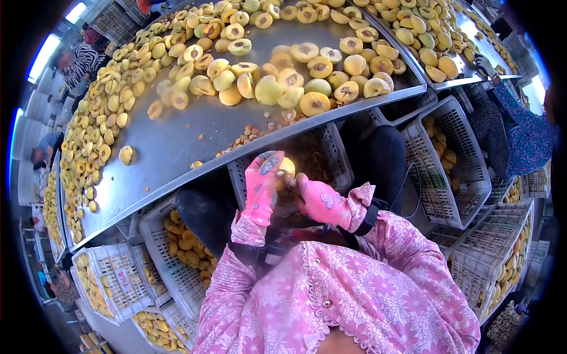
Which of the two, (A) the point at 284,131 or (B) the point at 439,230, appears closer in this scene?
(A) the point at 284,131

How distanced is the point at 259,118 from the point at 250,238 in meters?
0.291

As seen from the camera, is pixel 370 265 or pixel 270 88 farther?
pixel 270 88

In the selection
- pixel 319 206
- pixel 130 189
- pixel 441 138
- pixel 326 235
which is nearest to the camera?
pixel 319 206

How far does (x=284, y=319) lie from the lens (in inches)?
6.86

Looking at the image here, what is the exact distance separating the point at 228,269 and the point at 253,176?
175mm

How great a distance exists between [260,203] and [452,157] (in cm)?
99.1

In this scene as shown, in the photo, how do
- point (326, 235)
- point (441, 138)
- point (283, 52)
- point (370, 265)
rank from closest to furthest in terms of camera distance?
point (370, 265) < point (326, 235) < point (283, 52) < point (441, 138)

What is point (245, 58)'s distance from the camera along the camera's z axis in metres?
0.497

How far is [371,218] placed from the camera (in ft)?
0.933

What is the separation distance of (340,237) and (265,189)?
19.3 centimetres

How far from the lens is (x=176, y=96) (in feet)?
1.429

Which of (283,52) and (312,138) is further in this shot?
(312,138)

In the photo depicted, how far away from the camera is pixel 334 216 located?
30.1 cm

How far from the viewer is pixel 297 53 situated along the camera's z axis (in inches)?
15.91

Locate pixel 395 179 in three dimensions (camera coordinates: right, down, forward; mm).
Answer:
(236, 2, 349)

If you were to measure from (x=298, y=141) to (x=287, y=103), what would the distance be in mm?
452

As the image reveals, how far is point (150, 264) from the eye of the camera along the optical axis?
26.39 inches

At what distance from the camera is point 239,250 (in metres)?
0.293

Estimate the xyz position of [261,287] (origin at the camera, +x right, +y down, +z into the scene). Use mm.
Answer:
(-42, 176, 252)

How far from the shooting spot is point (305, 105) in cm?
39.3

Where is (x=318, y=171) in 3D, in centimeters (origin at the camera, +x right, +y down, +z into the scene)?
(12.9, -2.9, 74.3)

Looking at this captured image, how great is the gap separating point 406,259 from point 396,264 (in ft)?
0.080
